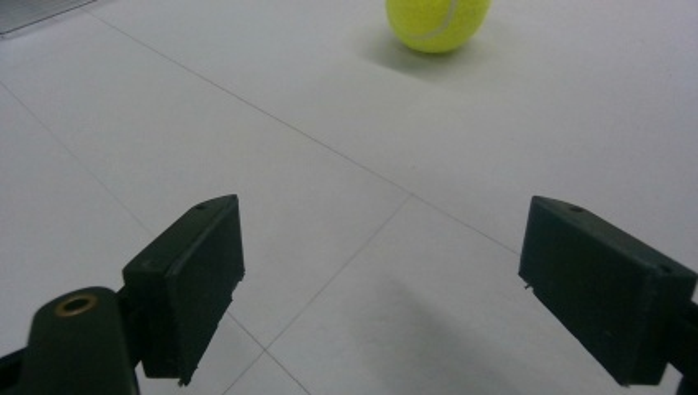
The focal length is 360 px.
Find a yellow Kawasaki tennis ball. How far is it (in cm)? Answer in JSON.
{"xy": [432, 23], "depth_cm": 21.5}
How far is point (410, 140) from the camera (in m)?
0.196
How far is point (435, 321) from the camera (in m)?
0.133
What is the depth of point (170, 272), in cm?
6.2
